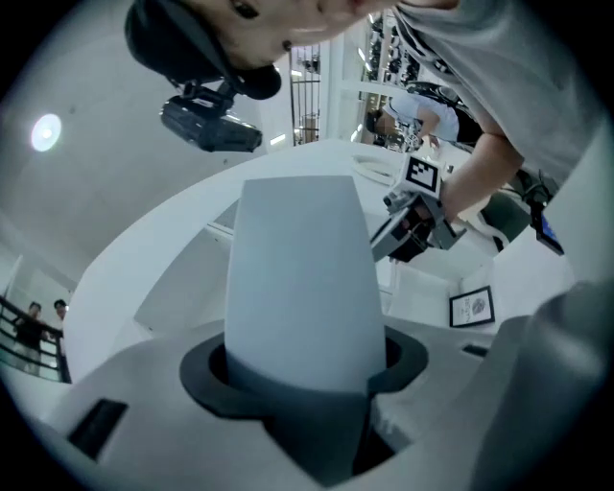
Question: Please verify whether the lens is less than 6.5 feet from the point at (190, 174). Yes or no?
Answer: no

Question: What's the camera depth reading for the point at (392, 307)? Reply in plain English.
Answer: 1.7 feet or so.

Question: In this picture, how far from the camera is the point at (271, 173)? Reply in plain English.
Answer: It's about 3.9 feet away.

